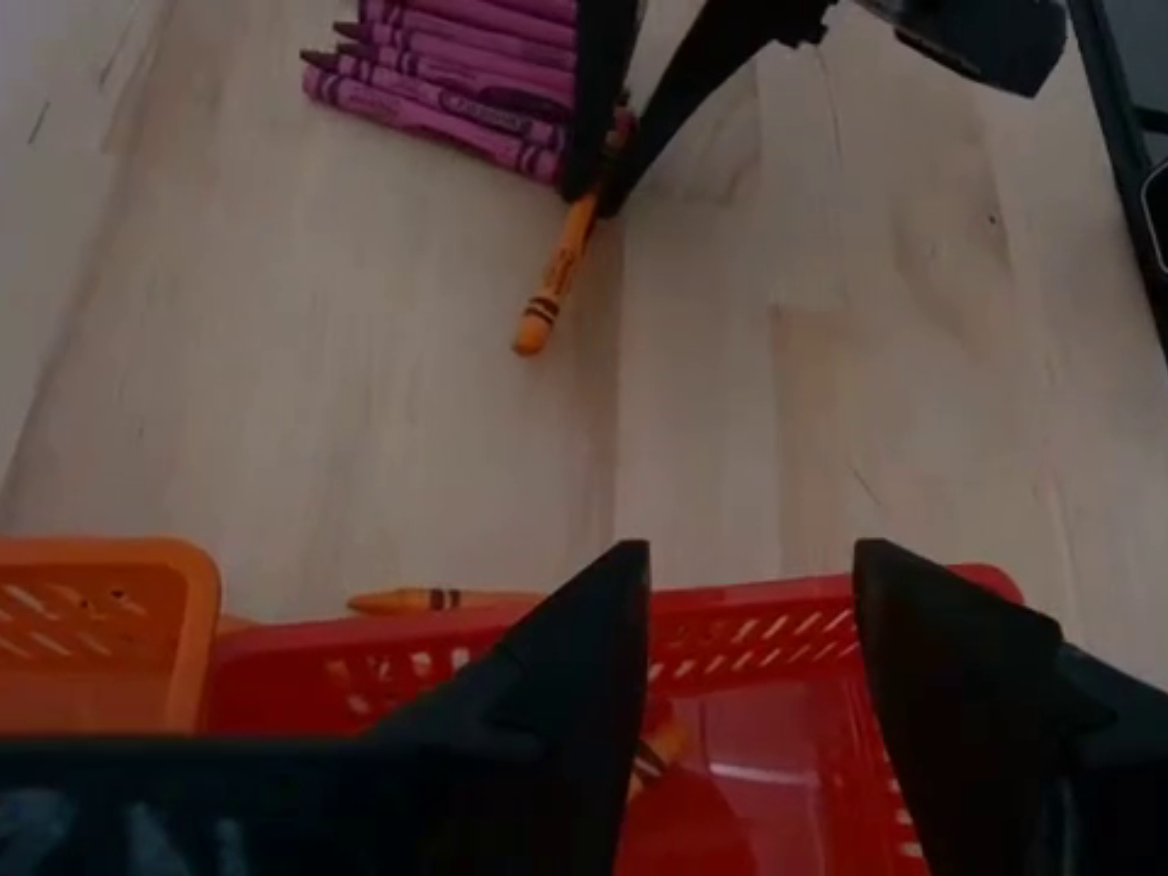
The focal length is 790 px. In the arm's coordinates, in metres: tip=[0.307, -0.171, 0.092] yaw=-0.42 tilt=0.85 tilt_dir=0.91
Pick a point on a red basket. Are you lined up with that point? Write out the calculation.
Red basket: at (738, 728)
Spot straight below the gripper: (633, 696)
Offset right in the image ~ 0.026 m
Offset up in the image ~ -0.007 m
Image right, in the arm's axes = (cos(yaw), sin(yaw)) = (cos(-0.42), sin(-0.42)) = (0.913, -0.408)
Image up, in the arm's axes = (-sin(yaw), cos(yaw)) = (0.408, 0.913)
Move = offset right * image right + offset up * image up = 0.026 * (0.913, -0.408) + (-0.007) * (0.408, 0.913) = (0.021, -0.017) m
Target = tip + move = (0.307, -0.171) + (0.021, -0.017) = (0.328, -0.188) m
Length of the move = sqrt(0.021**2 + (-0.017)**2) = 0.027 m
Lined up (within 0.02 m)? 0.027 >= 0.02, so no
